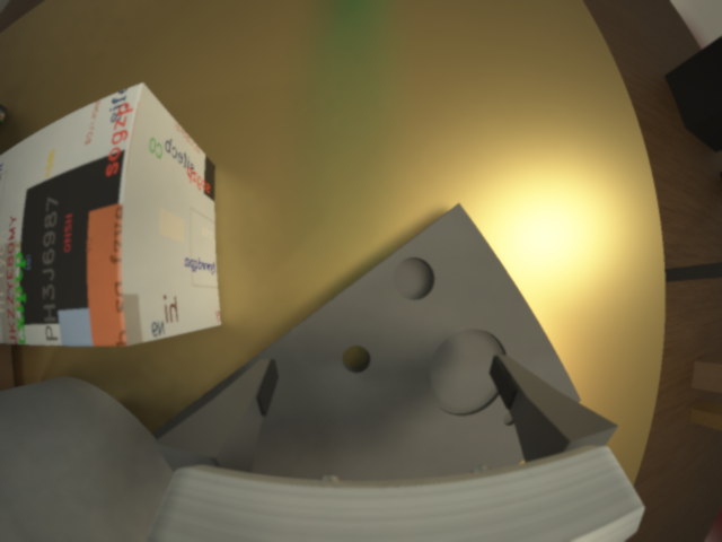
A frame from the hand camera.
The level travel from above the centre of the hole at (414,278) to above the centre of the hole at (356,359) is 5 centimetres.
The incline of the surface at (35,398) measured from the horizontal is 90 deg.
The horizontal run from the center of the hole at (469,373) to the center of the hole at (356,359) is 6 centimetres.
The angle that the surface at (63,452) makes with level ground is 90 deg.
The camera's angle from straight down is 6 deg.
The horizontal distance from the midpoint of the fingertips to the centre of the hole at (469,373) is 5 centimetres.
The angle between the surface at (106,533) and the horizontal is 90 deg.
